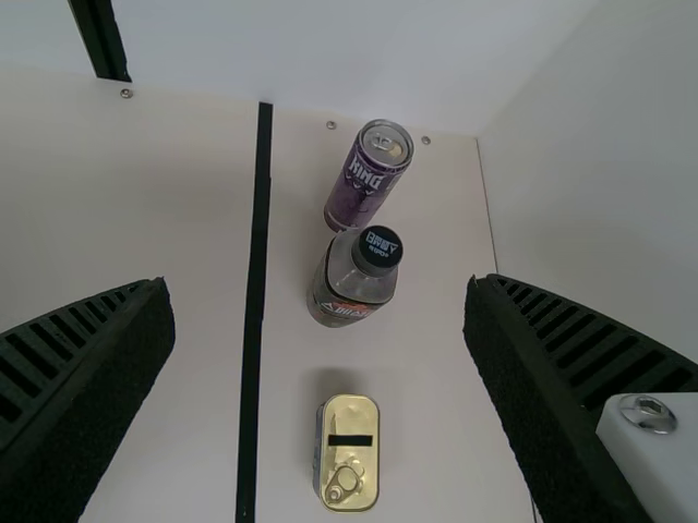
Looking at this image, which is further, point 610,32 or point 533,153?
point 533,153

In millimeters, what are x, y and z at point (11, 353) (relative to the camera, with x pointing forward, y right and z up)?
(77, -62, -17)

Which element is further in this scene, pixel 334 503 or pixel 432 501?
pixel 432 501

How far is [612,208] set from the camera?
0.411m

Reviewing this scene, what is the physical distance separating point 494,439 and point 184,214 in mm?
436

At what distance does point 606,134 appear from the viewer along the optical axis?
42.2 cm

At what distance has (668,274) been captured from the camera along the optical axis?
35.4cm

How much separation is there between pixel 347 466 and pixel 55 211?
0.396 metres

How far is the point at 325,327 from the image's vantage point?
0.480 metres

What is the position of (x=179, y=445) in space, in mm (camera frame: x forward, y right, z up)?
(401, -161, -174)

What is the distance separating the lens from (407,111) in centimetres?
59.3

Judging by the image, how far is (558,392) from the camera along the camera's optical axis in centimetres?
7.2

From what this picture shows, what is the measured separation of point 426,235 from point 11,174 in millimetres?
476

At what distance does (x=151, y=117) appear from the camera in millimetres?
517

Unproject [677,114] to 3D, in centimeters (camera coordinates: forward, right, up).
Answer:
(35.4, 27.4, 12.2)

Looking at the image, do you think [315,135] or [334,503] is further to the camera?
[315,135]

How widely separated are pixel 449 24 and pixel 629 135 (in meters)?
0.221

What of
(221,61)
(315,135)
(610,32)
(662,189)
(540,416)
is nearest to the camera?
(540,416)

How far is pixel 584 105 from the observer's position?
1.482 ft

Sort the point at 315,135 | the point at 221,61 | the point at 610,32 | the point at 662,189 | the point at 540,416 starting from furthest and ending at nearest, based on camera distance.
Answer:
the point at 315,135, the point at 221,61, the point at 610,32, the point at 662,189, the point at 540,416

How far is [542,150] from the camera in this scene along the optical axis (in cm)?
51.0

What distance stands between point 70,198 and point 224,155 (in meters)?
0.173

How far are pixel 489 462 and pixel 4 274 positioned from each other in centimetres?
53.9
